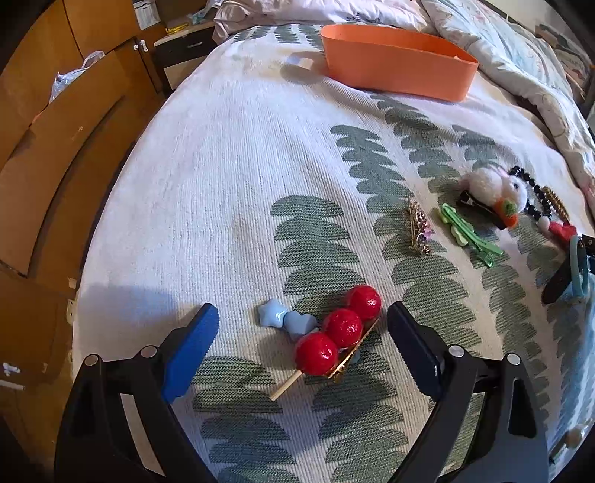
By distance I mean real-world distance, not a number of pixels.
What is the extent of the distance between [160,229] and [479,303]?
0.217 m

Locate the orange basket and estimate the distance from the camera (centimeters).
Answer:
(394, 67), 17.9 centimeters

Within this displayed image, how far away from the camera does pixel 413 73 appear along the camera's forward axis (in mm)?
180

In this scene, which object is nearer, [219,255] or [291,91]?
[219,255]

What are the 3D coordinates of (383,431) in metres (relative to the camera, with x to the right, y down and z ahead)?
(0.045, 0.101, 0.085)

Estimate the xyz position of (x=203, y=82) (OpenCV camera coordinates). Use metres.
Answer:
(-0.140, -0.233, 0.255)

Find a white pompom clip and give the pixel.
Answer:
[495, 190]

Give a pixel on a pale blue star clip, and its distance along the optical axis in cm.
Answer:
(286,321), 11.1 cm

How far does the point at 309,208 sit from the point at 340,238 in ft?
0.091

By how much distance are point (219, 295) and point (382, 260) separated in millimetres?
95

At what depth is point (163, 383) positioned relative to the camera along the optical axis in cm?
5.7

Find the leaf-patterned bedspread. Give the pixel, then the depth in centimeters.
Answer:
(231, 178), 15.3 centimeters

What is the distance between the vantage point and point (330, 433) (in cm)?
8.6

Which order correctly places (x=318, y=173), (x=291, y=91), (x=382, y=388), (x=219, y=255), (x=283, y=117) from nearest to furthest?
1. (x=382, y=388)
2. (x=219, y=255)
3. (x=318, y=173)
4. (x=283, y=117)
5. (x=291, y=91)

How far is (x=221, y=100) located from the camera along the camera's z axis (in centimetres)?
20.7

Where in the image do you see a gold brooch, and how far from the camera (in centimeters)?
[418,230], 12.7 centimeters

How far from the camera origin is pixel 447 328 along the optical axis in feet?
0.350

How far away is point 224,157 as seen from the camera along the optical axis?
163 millimetres

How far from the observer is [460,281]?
4.64 inches

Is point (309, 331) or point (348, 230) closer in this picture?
point (309, 331)

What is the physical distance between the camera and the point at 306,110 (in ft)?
0.635

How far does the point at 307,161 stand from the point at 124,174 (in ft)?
0.658
